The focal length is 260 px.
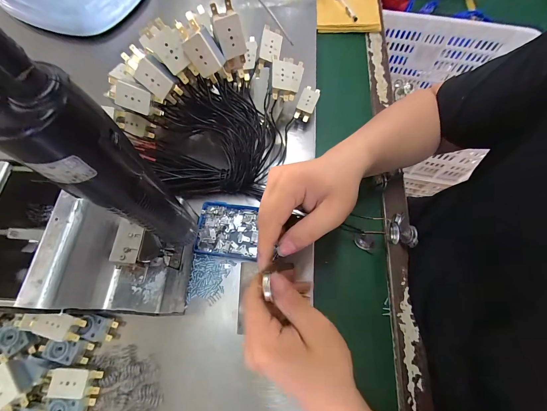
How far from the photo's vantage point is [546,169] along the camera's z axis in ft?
0.946

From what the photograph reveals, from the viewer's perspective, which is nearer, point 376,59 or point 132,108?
point 132,108

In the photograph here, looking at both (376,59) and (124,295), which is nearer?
(124,295)

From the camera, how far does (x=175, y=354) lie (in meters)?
0.301

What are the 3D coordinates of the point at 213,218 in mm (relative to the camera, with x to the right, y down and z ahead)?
(-82, 18, 354)

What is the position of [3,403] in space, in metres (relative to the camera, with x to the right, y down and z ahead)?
(-0.262, 0.191, 0.252)

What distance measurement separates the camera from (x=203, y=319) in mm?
314

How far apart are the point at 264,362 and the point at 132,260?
14.9cm

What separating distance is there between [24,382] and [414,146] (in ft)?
1.725

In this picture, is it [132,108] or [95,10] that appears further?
[95,10]

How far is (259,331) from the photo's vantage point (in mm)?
207

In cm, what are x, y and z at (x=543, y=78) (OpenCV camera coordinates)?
(26.2, -12.3, 25.1)

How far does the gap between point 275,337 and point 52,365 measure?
27.3 cm

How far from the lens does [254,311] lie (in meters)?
0.219

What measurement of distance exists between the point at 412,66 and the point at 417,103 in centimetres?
74.0

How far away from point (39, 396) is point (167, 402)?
0.140 m

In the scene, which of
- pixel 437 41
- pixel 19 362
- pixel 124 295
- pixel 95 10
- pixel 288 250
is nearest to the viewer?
pixel 288 250

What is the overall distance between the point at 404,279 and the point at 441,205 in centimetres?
11.6

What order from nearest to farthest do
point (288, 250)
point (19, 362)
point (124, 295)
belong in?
point (288, 250) → point (124, 295) → point (19, 362)

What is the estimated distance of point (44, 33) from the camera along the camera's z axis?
520 mm

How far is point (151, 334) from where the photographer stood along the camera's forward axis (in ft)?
1.021

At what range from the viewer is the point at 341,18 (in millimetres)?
523

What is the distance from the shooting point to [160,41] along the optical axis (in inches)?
10.33
